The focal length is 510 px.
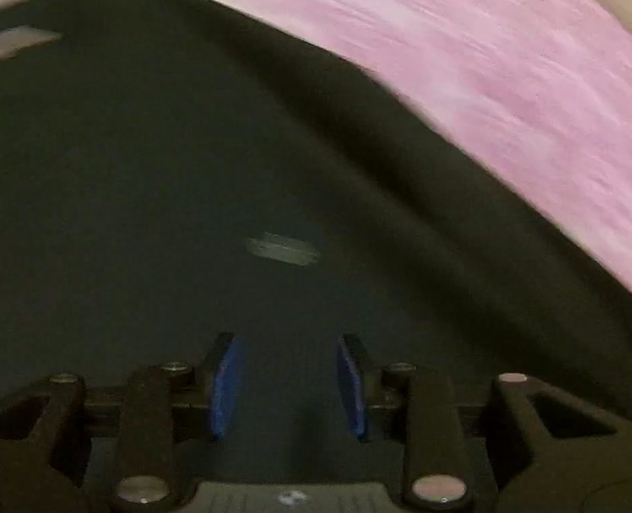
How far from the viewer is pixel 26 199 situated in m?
0.200

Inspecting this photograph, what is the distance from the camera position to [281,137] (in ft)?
0.889

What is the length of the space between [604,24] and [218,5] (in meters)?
0.739

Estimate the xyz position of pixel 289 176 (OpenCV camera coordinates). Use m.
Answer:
(-0.014, -0.042, 0.261)

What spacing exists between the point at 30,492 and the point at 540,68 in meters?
0.556

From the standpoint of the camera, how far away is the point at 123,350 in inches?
7.42

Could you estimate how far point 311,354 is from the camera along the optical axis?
0.214m

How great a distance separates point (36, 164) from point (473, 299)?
9.23 inches

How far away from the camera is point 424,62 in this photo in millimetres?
381

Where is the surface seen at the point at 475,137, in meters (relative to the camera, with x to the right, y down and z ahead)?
(0.121, -0.088, 0.355)

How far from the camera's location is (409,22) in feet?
1.335

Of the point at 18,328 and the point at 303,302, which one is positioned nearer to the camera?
the point at 18,328

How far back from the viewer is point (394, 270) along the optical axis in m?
0.256

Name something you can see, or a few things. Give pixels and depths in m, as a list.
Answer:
- dark shirt [64, 211]: 0.205 m

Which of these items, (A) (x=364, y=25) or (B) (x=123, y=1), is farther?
(A) (x=364, y=25)

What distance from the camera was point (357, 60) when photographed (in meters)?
0.344

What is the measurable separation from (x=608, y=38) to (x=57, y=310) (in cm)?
85.1

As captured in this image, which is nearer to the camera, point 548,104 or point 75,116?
point 75,116
